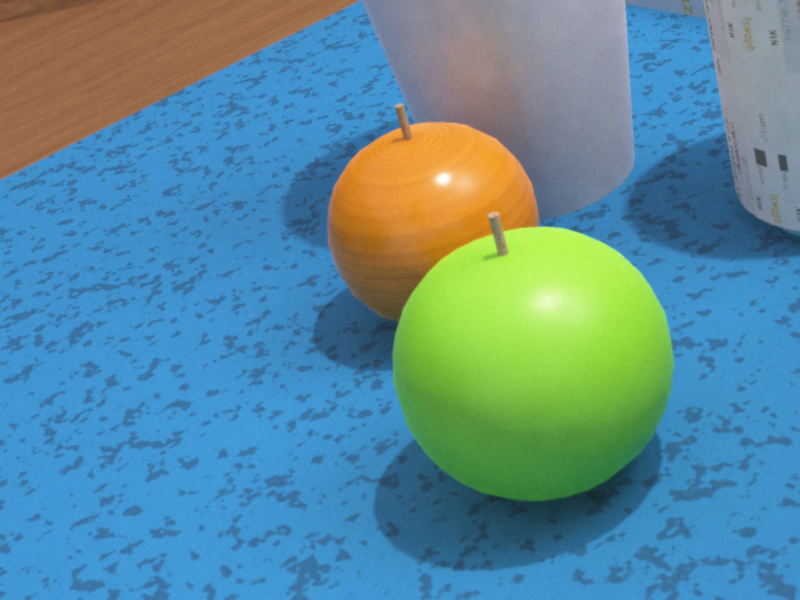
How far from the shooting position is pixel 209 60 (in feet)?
8.700

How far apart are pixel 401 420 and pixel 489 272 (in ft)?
0.262

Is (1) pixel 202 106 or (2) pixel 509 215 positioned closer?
(2) pixel 509 215

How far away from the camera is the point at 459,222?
41.3 cm

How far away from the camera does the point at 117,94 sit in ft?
8.618

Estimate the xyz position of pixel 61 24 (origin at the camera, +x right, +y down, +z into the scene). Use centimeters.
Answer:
(-66.4, -54.0, 305.2)

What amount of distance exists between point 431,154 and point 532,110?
0.055 meters

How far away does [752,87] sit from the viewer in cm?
41.5

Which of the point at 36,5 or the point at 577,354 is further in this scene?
the point at 36,5

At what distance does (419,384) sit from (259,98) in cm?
31.4

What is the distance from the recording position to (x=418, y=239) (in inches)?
16.27

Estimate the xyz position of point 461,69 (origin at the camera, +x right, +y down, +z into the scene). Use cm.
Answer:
(1.8, -6.8, 45.6)

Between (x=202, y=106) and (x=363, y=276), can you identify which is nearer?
(x=363, y=276)

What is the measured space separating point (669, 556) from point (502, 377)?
0.180 ft

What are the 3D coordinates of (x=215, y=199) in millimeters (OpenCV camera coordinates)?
(-67, -36, 564)

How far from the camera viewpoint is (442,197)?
41.4 cm

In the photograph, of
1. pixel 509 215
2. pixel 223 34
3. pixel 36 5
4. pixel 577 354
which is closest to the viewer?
pixel 577 354

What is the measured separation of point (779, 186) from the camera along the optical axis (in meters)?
0.427

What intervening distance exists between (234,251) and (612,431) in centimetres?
21.5

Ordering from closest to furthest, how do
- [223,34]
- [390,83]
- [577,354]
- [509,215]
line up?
[577,354], [509,215], [390,83], [223,34]

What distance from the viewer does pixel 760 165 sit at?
1.407 ft

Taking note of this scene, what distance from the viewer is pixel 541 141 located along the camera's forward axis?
1.539ft

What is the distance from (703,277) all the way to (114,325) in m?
0.189
